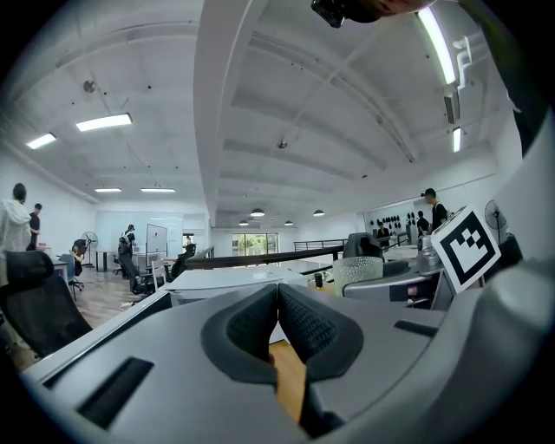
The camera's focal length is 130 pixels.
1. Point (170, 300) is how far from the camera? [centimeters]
28.5 centimeters
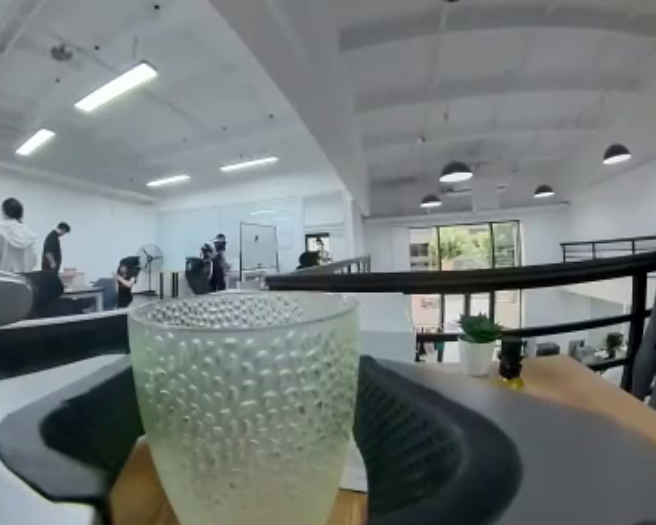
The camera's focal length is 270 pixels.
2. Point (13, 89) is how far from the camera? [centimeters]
198.7 centimeters
